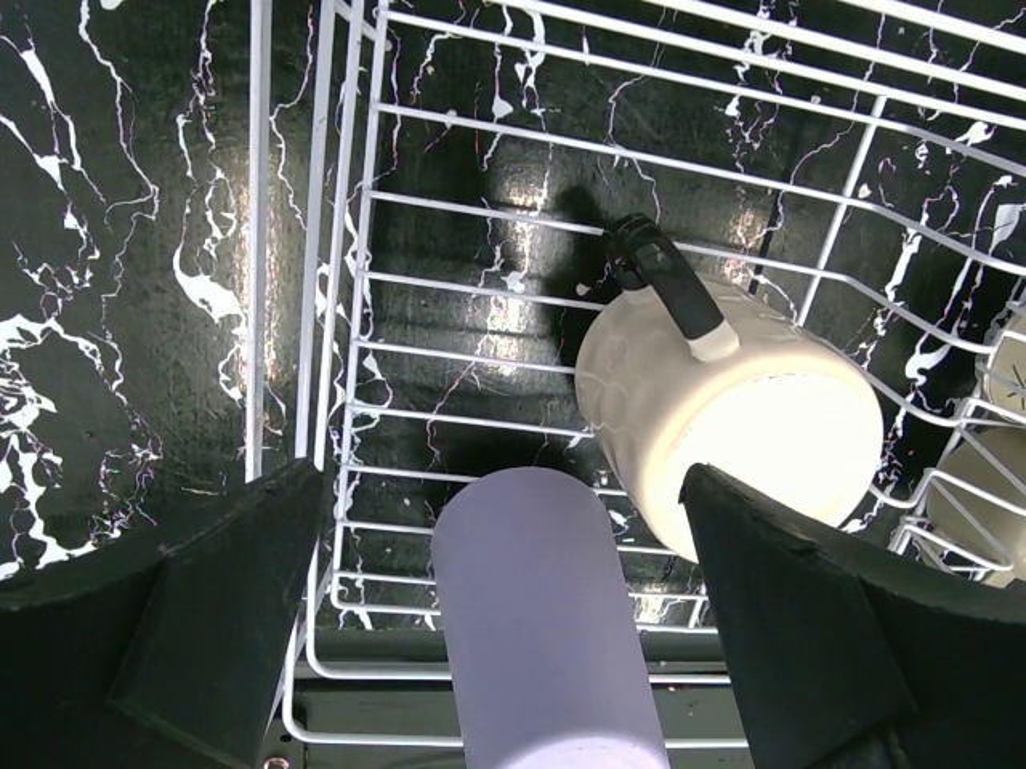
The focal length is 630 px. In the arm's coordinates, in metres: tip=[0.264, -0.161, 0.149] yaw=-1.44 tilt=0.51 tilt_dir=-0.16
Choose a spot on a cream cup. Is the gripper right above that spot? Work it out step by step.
Cream cup: pixel (731, 425)
Going straight down, the gripper lands at: (460, 317)
Offset right in the image ~ 0.072 m
Offset up in the image ~ -0.004 m
Image right, in the arm's axes = (cos(yaw), sin(yaw)) = (cos(-1.44), sin(-1.44)) = (0.130, -0.991)
Image up, in the arm's axes = (-sin(yaw), cos(yaw)) = (0.991, 0.130)
Move = offset right * image right + offset up * image up = 0.072 * (0.130, -0.991) + (-0.004) * (0.991, 0.130) = (0.005, -0.072) m
Goal = tip + move = (0.264, -0.161) + (0.005, -0.072) = (0.269, -0.233) m
Length of the move = sqrt(0.005**2 + (-0.072)**2) = 0.072 m
Lined up (within 0.02 m)? 0.072 >= 0.02, so no
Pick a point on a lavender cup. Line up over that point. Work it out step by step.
Lavender cup: pixel (545, 624)
Going straight down, the gripper lands at: (460, 317)
Offset right in the image ~ 0.018 m
Offset up in the image ~ -0.076 m
Image right, in the arm's axes = (cos(yaw), sin(yaw)) = (cos(-1.44), sin(-1.44)) = (0.130, -0.991)
Image up, in the arm's axes = (-sin(yaw), cos(yaw)) = (0.991, 0.130)
Move = offset right * image right + offset up * image up = 0.018 * (0.130, -0.991) + (-0.076) * (0.991, 0.130) = (-0.073, -0.028) m
Goal = tip + move = (0.264, -0.161) + (-0.073, -0.028) = (0.191, -0.189) m
Length of the move = sqrt((-0.073)**2 + (-0.028)**2) = 0.078 m
Lined up already (within 0.02 m)? 0.078 >= 0.02, so no
